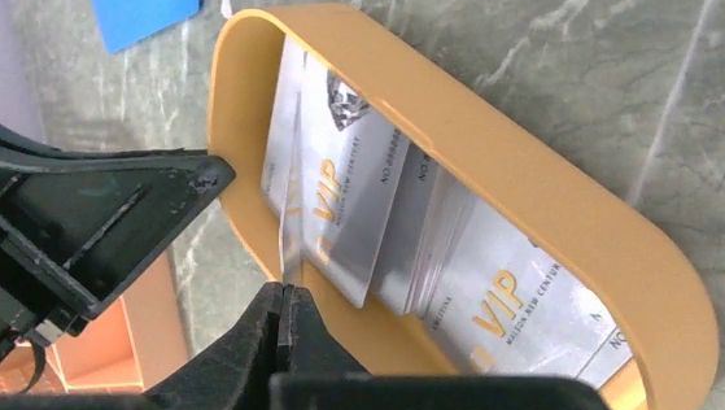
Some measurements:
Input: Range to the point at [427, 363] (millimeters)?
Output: 217 millimeters
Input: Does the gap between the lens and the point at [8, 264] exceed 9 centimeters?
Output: yep
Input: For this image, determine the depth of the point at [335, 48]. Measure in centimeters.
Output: 18 centimeters
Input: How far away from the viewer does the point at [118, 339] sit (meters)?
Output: 0.47 meters
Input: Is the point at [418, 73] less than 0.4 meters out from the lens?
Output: yep
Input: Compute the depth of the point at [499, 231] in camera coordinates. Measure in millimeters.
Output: 181 millimeters
